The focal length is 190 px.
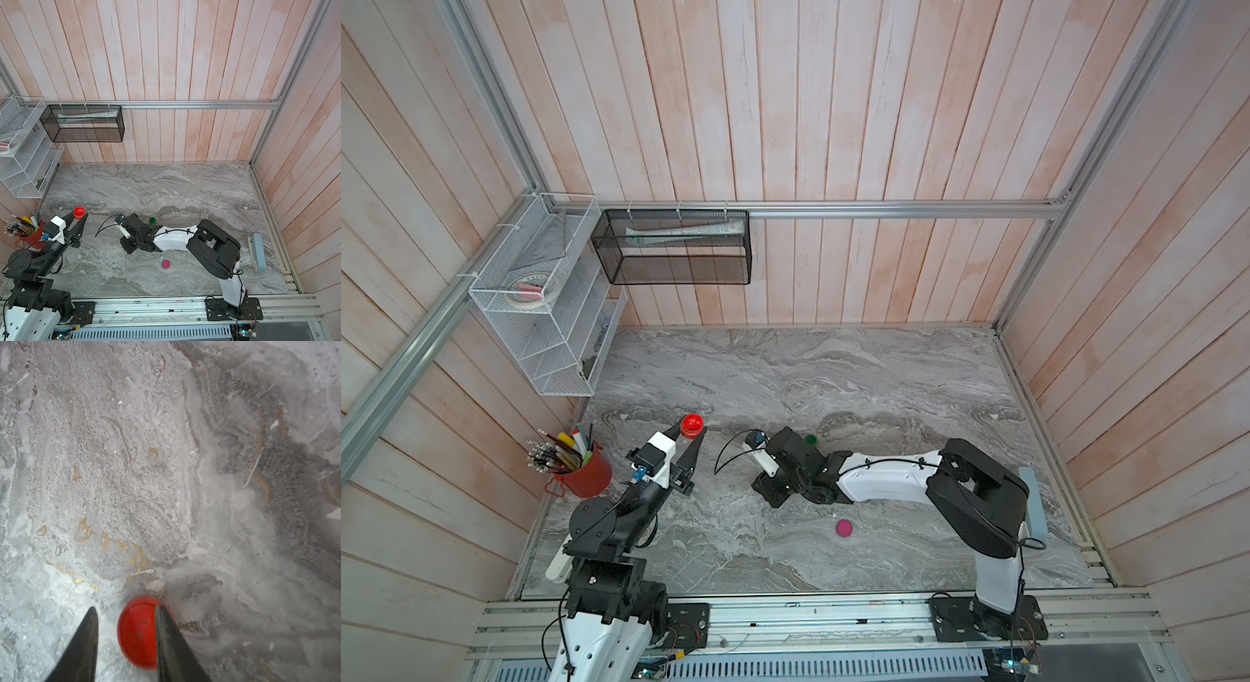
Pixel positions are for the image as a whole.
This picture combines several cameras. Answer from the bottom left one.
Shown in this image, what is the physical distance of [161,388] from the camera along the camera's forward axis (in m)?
0.153

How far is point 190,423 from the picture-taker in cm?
14.6

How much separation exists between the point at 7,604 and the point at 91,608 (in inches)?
3.37

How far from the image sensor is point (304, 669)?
0.114 m

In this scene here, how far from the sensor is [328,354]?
0.508ft

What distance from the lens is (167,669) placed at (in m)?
0.073

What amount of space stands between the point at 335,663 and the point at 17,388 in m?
0.296

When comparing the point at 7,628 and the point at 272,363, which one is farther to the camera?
the point at 272,363

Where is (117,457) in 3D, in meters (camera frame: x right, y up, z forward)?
(-0.041, 0.039, 0.141)

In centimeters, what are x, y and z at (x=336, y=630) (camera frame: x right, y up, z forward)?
(8.1, -5.6, 11.9)

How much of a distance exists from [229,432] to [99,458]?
95mm

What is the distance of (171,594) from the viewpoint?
0.395 ft

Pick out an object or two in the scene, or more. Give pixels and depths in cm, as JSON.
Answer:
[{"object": "red lid", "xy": [137, 633], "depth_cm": 10.4}]

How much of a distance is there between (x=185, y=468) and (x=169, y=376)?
3.00 inches

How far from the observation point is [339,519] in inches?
5.14

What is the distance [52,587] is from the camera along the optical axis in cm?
12.0

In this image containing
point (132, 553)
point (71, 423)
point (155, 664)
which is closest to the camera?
point (155, 664)

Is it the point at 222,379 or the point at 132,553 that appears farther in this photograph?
the point at 222,379
